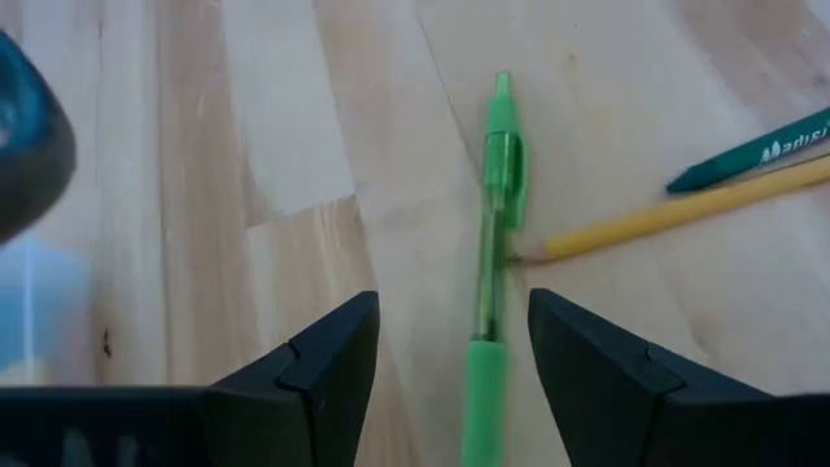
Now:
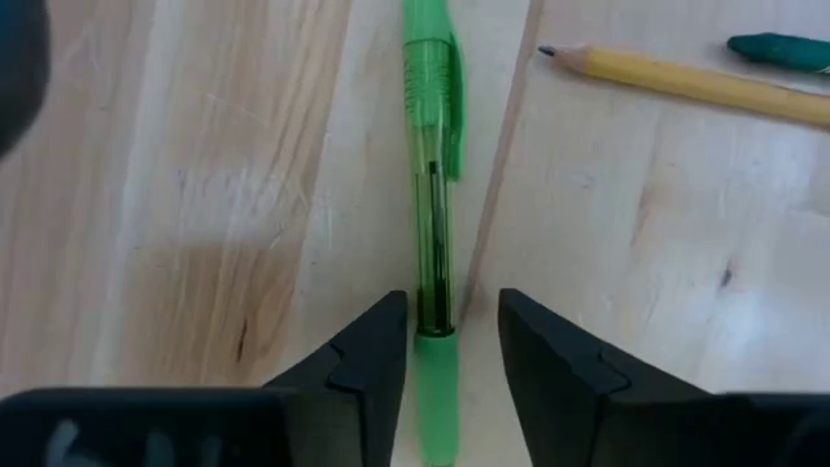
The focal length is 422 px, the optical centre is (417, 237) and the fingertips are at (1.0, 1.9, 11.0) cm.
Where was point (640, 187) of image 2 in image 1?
[685, 325]
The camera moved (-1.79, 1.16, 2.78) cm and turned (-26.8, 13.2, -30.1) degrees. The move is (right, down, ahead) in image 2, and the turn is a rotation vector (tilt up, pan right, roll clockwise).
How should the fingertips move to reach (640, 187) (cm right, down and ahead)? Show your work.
In image 1: (685, 325)
Lens distortion: small
With the camera's turn undone = (685, 325) rotated by (26.8, -13.2, 30.1) degrees = (538, 217)
Disparity in x = 538 - 640 = -102 px
Pixels from centre = 538 - 417 = 121 px
Depth = (focal length * move right - pixels from centre * move ahead) / disparity = (422 * (-1.79) - 121 * 2.78) / (-102) = (-755.38 - 336.38) / (-102) = -1091.76 / (-102) = 10.7 cm
Right of the camera = (x - centre x) * depth / focal length = (640 - 417) * 10.7 / 422 = 5.7 cm
Down from the camera = (y - centre y) * depth / focal length = (187 - 237) * 10.7 / 422 = -1.3 cm
Offset = (right, down, depth) - fingertips = (5.7, -1.3, 10.7) - (1.0, 1.9, 11.0) = (4.7, -3.2, -0.3) cm
Between the fingers? no
